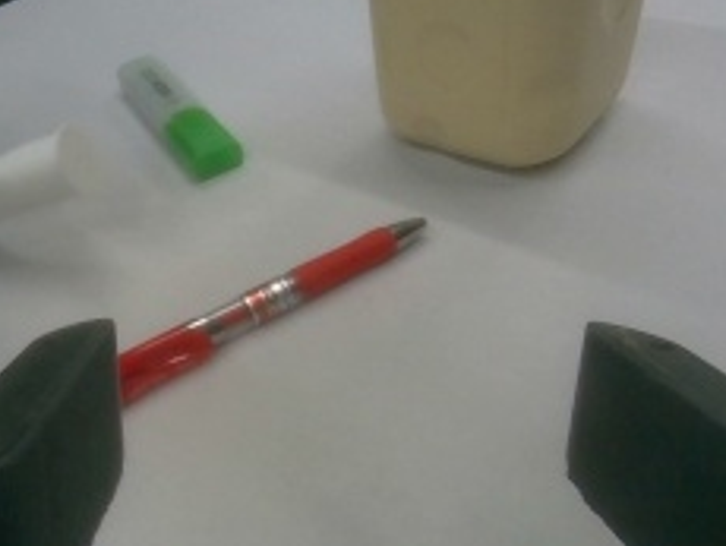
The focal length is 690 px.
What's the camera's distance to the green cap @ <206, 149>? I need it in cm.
roughly 29.8 centimeters
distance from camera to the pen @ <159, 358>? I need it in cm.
roughly 21.9 centimeters
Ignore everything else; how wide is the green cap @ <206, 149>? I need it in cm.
roughly 2.3 centimeters
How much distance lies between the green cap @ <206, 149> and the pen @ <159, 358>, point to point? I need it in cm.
roughly 11.7 centimeters
